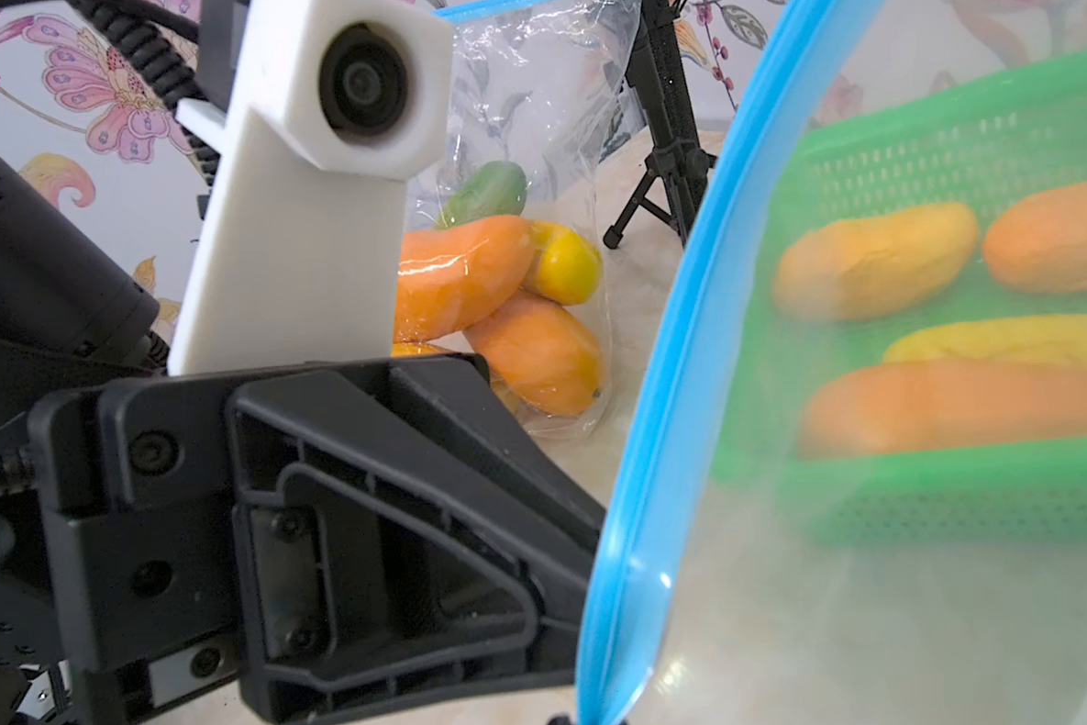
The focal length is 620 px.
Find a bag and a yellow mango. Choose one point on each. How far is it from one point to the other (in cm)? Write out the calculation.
Bag: pixel (502, 258), depth ≈ 38.7 cm
Yellow mango: pixel (869, 265), depth ≈ 36.3 cm
Offset across the image ≈ 22.1 cm
Depth offset = 38.7 − 36.3 = 2.4 cm
Distance = √(offset across the image² + depth offset²) = √(22.1² + 2.4²) = 22.2 cm
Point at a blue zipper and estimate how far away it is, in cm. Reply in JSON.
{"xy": [801, 71], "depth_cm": 7.2}
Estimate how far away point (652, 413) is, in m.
0.080
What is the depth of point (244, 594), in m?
0.115
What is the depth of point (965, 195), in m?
0.354
